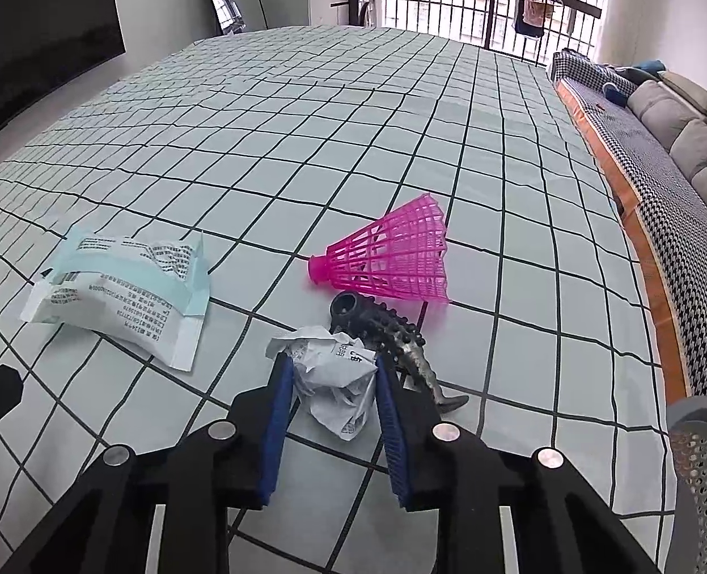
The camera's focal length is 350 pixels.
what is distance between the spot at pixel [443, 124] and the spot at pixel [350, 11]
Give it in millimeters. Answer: 2918 mm
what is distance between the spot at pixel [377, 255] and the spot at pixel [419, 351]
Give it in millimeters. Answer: 47 mm
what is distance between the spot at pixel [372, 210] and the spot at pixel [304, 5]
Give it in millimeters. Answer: 2213 mm
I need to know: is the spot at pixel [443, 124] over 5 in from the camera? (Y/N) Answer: Y
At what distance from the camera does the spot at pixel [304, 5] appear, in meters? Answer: 1.624 m
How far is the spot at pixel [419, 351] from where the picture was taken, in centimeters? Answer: 14.5 cm
